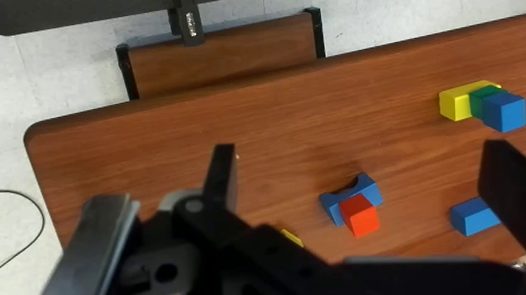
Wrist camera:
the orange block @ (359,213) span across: 35 mm.
